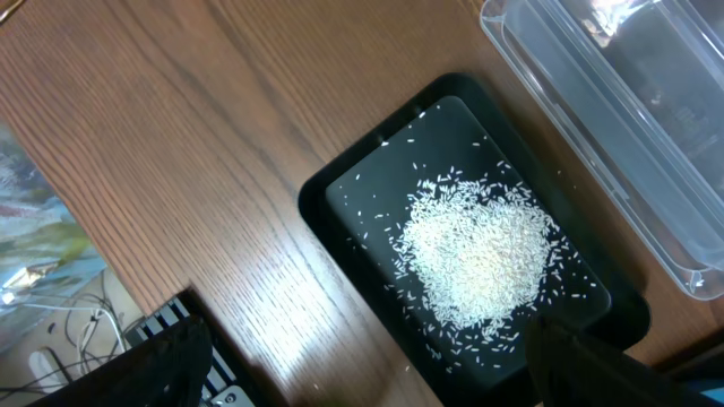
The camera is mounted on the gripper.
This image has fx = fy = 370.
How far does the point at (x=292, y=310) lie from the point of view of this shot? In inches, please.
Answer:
14.7 inches
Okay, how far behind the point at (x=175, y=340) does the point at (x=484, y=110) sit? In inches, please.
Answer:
9.7 inches
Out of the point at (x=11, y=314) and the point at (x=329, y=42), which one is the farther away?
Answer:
the point at (x=11, y=314)
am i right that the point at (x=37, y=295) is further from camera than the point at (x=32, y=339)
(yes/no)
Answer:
no
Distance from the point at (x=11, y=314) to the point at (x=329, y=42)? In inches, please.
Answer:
51.2 inches
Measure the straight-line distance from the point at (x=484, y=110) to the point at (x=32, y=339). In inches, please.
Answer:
66.2 inches
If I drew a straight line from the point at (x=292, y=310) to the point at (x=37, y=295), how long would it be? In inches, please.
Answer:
37.5 inches
